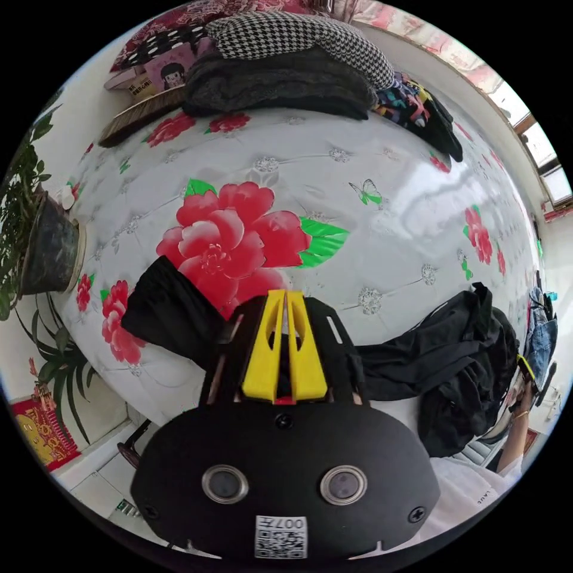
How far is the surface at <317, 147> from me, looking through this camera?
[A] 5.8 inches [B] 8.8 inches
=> B
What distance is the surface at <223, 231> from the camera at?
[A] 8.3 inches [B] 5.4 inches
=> A
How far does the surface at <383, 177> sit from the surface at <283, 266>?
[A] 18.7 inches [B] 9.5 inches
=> B
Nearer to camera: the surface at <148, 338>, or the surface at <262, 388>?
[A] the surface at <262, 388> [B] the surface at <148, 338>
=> A
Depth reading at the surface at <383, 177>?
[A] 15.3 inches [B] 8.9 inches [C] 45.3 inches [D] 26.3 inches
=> B
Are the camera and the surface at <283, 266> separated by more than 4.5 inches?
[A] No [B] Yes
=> B
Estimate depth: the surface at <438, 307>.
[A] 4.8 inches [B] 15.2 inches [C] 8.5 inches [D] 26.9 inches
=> C
